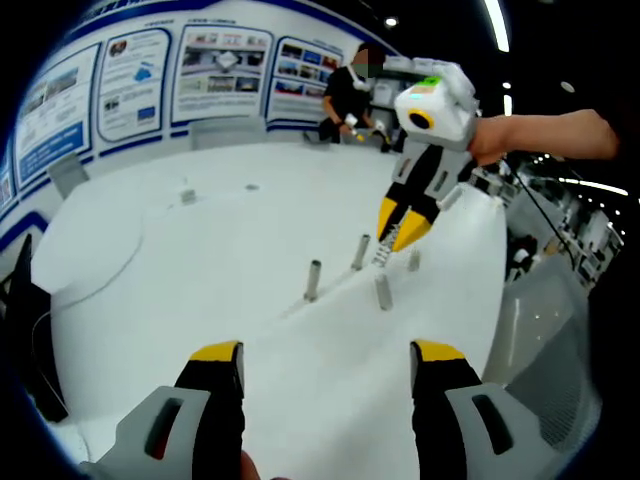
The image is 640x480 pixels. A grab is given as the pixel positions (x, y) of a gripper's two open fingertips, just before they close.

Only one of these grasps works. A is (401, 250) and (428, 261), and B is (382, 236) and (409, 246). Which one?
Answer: A

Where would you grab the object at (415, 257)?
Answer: [[399, 255], [429, 268]]

